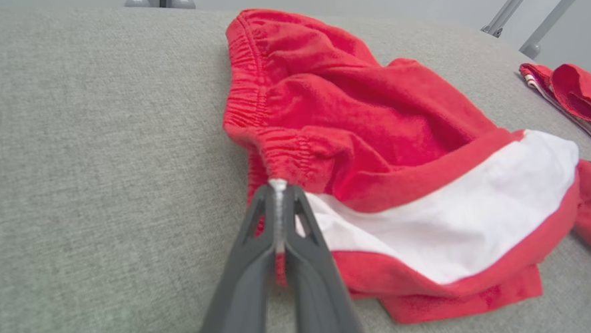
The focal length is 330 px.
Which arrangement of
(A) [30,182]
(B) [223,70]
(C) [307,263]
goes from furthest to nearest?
(B) [223,70], (A) [30,182], (C) [307,263]

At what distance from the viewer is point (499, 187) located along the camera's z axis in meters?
0.134

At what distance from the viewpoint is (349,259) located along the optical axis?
11.1 centimetres

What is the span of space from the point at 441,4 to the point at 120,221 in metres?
1.003

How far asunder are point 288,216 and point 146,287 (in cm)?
6.3

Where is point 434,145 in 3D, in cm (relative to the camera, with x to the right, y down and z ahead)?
(6.4, -1.0, 15.1)

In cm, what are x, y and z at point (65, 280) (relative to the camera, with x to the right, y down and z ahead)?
(-7.7, 3.8, 10.7)

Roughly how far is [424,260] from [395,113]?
0.218ft

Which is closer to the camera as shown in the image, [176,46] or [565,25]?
[176,46]

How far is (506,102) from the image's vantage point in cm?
31.3

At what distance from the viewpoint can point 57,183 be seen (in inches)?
5.06

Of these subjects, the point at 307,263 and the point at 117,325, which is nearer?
the point at 307,263

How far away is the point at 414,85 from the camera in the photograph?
0.494 ft

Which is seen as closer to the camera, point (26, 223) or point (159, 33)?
point (26, 223)

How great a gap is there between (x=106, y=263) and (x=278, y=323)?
6.5cm

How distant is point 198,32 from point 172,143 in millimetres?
127

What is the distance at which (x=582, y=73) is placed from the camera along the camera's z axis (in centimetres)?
33.7

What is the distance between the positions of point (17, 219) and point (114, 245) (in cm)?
3.6

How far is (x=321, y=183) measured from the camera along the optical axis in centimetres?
12.1

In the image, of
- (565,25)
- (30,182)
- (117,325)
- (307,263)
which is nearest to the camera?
(307,263)

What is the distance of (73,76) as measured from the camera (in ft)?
0.571

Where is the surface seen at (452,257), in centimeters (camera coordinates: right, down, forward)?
(5.8, 3.3, 12.1)

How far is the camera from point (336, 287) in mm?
68
